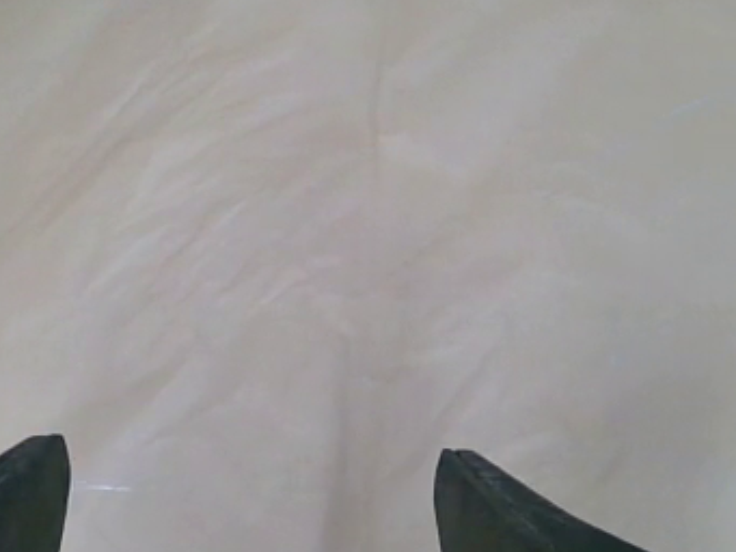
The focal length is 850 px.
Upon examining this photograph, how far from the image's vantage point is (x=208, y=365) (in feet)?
1.13

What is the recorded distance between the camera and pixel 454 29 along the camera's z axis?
1.236ft

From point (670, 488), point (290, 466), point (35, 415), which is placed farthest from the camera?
point (35, 415)

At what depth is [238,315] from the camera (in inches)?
13.76

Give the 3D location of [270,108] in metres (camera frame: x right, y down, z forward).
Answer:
(-0.043, -0.073, 0.379)

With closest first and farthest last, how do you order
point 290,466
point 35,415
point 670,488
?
point 670,488
point 290,466
point 35,415

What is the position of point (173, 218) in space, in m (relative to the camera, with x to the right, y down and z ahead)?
(-0.085, -0.025, 0.369)

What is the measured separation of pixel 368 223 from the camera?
35.3 centimetres

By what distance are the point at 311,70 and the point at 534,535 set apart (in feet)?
1.01

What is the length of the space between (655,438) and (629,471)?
1.5 cm

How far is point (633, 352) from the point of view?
1.049 ft

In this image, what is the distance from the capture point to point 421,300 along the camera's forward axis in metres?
0.34

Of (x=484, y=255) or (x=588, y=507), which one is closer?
(x=588, y=507)

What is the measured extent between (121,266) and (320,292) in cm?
9.2

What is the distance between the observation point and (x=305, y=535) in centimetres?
31.6

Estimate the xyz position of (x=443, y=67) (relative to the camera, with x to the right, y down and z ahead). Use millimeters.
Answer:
(30, -86, 372)

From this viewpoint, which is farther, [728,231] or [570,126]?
[570,126]

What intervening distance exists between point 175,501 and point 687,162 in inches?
9.33

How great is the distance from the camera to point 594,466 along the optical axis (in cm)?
30.8

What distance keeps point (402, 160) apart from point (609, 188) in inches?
3.21

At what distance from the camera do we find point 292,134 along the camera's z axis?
37.3cm

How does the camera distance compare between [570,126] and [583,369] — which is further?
[570,126]

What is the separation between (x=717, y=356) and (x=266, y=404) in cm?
16.7
